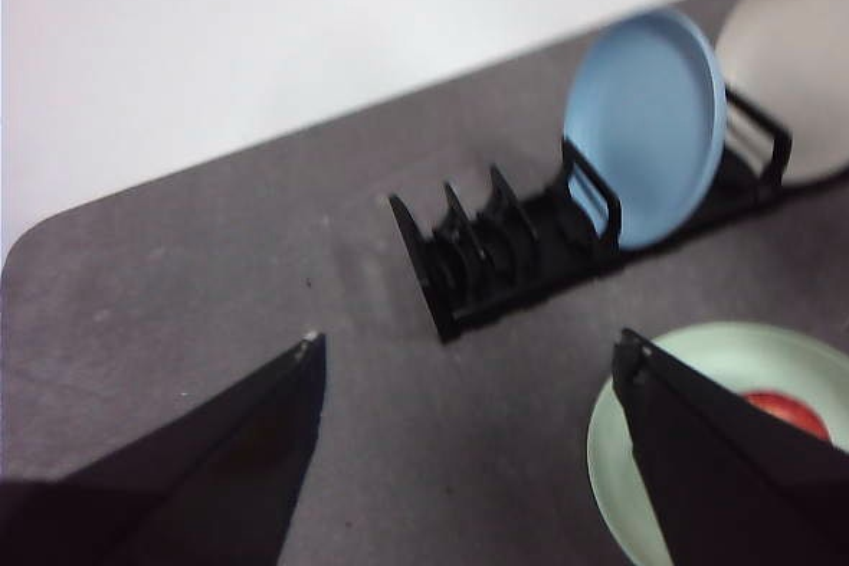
The off-center distance of the plate @ [677, 380] from the gripper centerline is 1.3 inches right.
